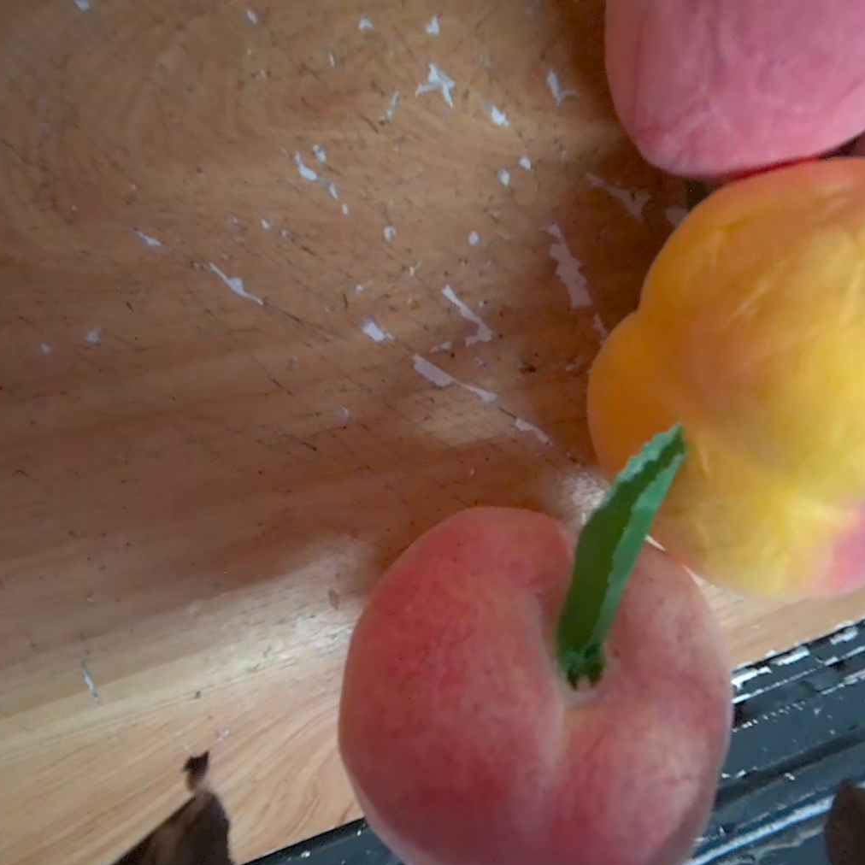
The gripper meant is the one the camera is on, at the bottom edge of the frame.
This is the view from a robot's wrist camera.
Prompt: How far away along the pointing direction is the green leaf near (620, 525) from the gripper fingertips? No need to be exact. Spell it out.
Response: Three centimetres

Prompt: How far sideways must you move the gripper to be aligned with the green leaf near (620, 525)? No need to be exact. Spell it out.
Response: Right: two centimetres

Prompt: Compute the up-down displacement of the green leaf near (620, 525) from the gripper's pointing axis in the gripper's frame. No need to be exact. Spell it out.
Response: Up: four centimetres

